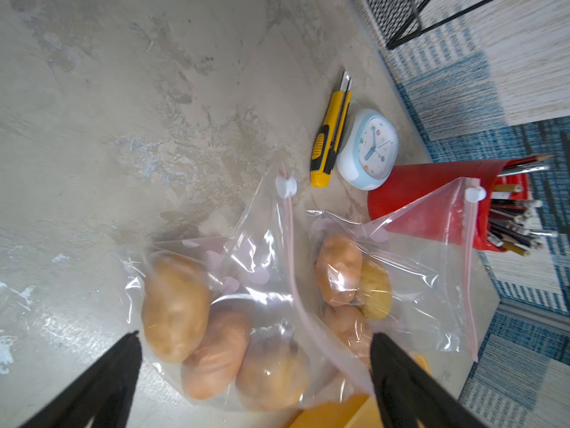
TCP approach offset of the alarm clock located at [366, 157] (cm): 29
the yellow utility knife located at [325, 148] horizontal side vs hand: right
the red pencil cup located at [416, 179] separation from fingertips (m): 0.35
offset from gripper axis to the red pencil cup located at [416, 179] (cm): 23 right and 3 down
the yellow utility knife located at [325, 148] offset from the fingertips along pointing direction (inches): 11
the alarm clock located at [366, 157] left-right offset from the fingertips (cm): 16 right
